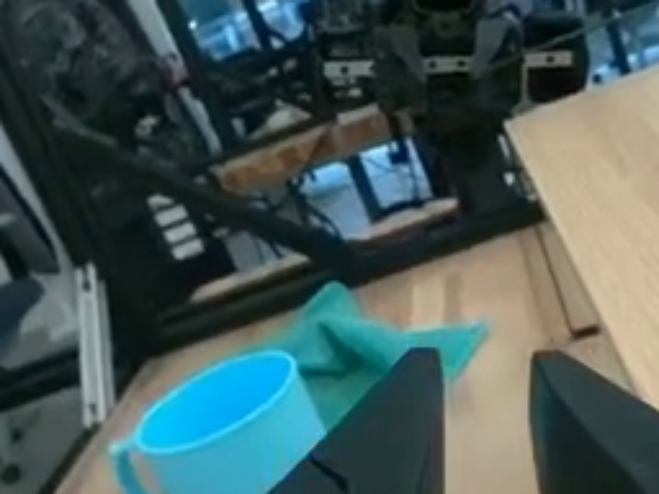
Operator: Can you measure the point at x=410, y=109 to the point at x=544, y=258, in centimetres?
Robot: 18.4 cm.
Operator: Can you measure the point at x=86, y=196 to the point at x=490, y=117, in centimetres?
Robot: 41.1 cm.
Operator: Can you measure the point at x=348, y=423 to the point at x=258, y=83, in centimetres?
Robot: 229.3 cm.
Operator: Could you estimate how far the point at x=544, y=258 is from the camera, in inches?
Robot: 26.5 in.
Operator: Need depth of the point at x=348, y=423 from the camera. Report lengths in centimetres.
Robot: 8.2 cm.
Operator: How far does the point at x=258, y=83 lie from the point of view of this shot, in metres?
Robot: 2.321 m.
